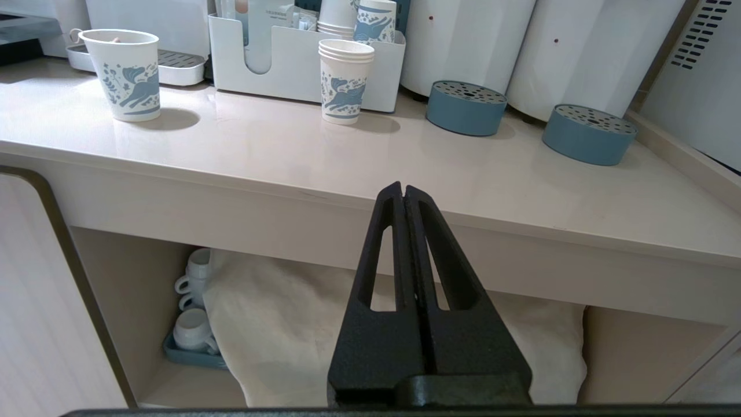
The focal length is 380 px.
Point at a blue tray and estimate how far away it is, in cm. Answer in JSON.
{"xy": [191, 357], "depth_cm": 71.5}
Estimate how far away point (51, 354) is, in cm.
56.1
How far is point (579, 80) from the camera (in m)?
0.591
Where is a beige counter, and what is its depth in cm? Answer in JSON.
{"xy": [370, 167], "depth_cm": 43.3}
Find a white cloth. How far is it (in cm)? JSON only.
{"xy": [301, 341], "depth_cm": 67.0}
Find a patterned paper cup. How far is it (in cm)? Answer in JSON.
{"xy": [124, 73], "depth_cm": 40.8}
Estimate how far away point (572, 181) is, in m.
0.482
